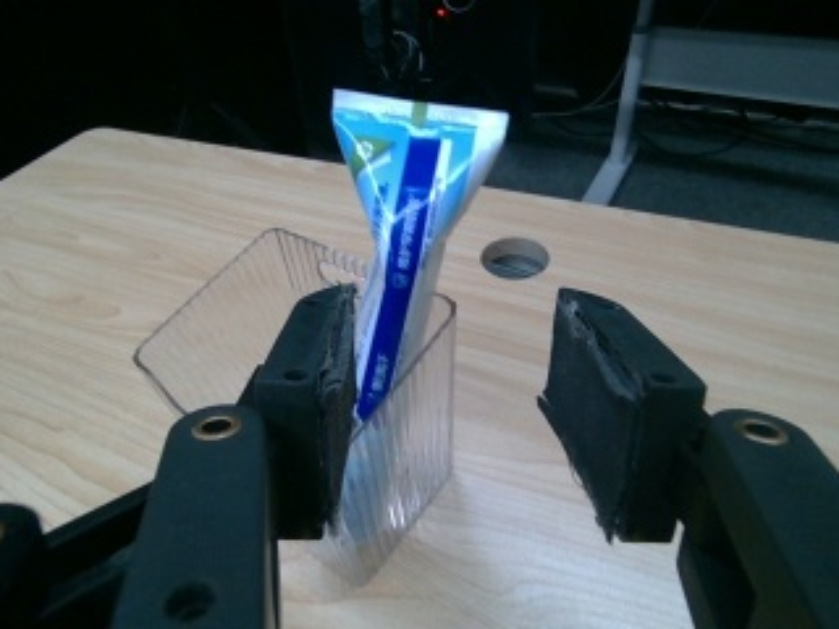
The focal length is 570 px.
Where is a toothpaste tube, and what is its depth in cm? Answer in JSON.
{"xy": [418, 148], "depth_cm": 18.6}
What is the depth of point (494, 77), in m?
1.742
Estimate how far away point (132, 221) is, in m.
0.512
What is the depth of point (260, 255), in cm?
27.4
